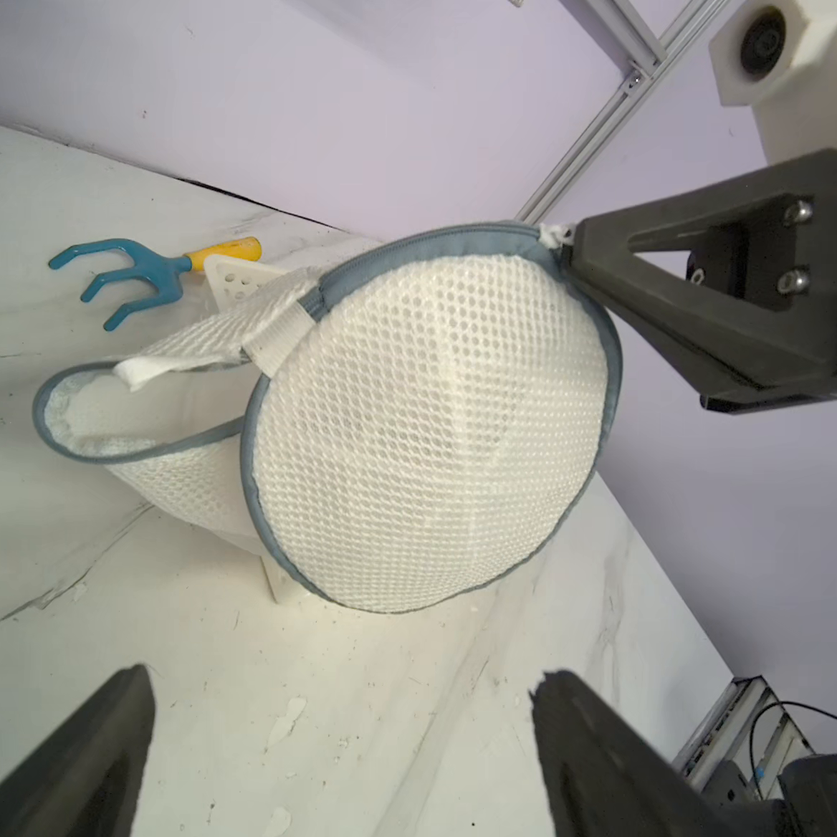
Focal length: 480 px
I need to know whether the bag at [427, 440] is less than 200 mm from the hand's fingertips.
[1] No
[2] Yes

[2]

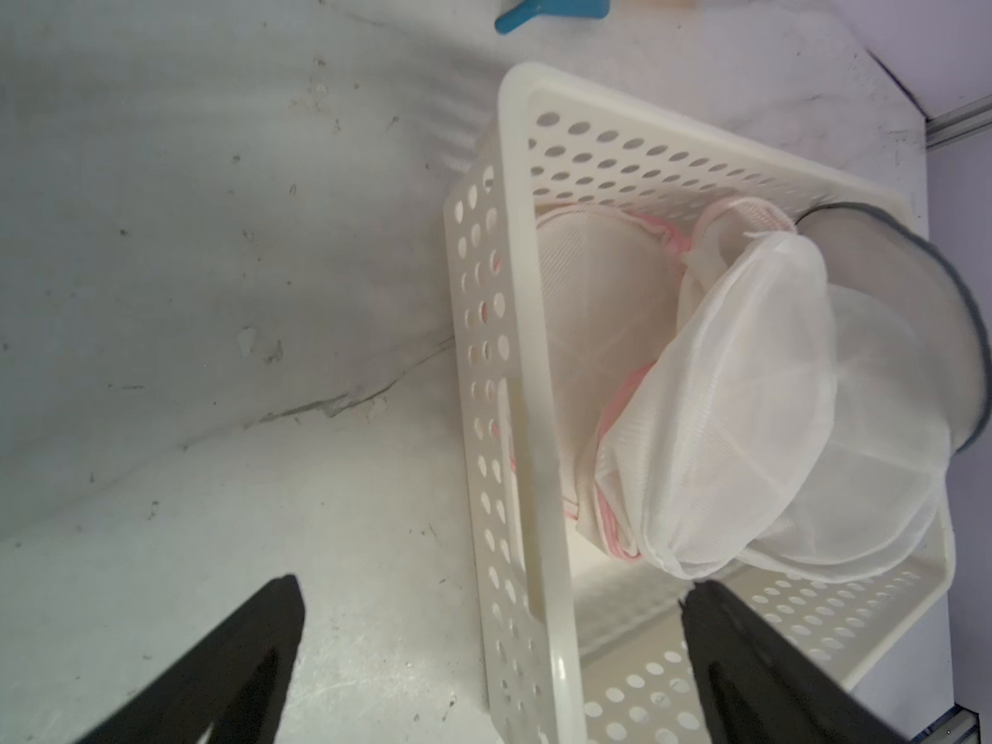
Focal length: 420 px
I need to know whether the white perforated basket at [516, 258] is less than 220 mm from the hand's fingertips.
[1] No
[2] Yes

[2]

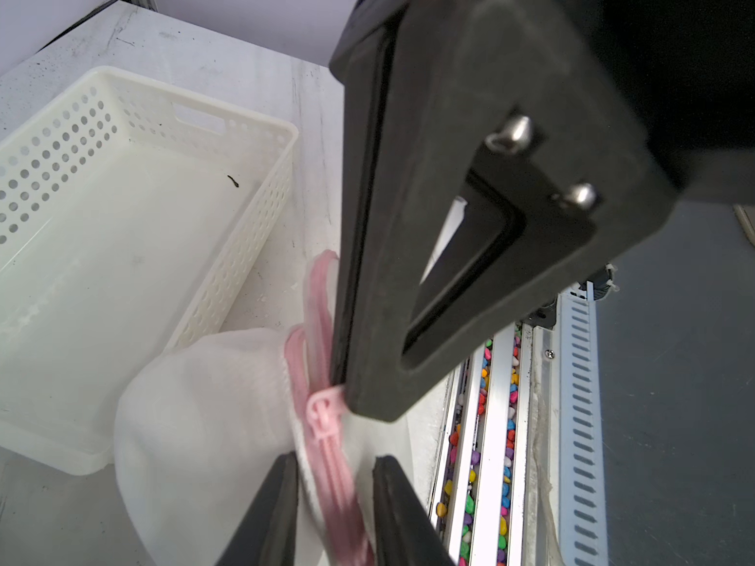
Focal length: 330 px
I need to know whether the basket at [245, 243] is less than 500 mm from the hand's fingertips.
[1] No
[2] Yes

[2]

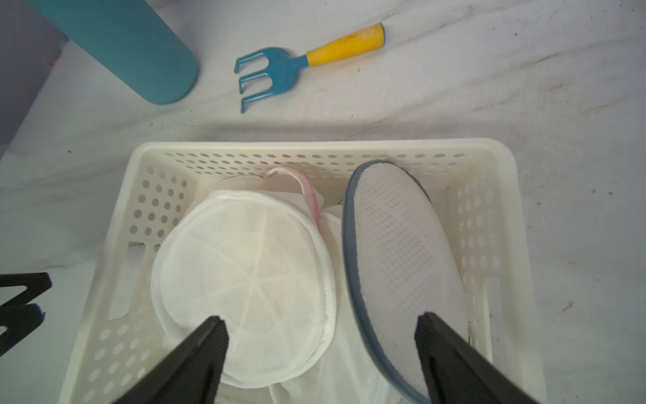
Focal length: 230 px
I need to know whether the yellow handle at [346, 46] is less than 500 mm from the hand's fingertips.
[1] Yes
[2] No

[1]

